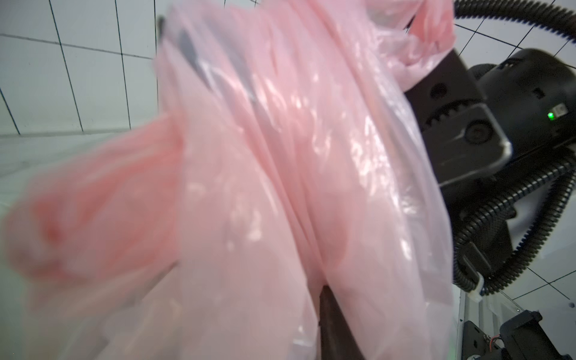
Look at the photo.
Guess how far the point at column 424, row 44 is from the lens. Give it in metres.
0.07 m

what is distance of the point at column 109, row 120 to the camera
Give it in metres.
0.44 m

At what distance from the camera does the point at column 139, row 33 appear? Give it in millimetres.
393 mm

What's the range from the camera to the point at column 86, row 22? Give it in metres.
0.34 m

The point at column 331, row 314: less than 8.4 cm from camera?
yes

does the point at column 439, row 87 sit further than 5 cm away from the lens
yes

